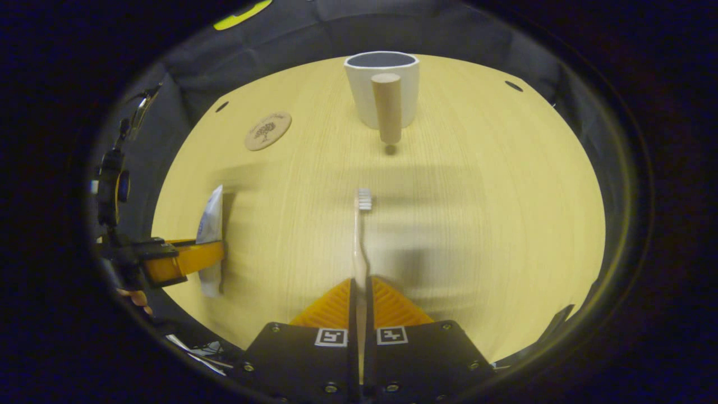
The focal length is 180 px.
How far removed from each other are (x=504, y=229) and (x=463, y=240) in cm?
5.4

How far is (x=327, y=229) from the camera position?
174 mm

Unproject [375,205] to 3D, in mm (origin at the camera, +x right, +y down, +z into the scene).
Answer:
(15, -2, 174)

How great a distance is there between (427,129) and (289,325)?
249mm

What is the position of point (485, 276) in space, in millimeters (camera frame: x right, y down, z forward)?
(123, 77, 132)

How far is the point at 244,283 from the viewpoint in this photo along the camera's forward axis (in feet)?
0.551

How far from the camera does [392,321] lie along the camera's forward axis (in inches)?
3.23

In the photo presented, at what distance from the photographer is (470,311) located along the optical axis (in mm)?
123

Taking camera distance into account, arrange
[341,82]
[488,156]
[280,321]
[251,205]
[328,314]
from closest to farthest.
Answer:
[328,314] < [280,321] < [488,156] < [251,205] < [341,82]

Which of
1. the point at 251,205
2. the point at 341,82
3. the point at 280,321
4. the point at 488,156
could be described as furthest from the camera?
the point at 341,82

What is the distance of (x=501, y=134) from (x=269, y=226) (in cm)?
33.2

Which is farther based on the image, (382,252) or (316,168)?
(316,168)

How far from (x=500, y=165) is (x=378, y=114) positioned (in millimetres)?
159

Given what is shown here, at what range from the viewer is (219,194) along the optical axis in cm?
17.7

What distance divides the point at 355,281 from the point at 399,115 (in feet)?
0.544

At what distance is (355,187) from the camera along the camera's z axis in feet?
0.601

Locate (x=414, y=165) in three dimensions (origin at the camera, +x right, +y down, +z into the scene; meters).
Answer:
(0.058, -0.050, 0.180)

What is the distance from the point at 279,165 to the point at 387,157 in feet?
0.444

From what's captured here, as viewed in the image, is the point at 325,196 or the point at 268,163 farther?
the point at 268,163

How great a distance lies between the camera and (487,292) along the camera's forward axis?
0.126 meters

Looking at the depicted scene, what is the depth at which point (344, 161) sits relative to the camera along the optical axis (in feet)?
0.641

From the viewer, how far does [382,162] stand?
0.616 feet

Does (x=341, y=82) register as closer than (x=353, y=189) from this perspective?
No
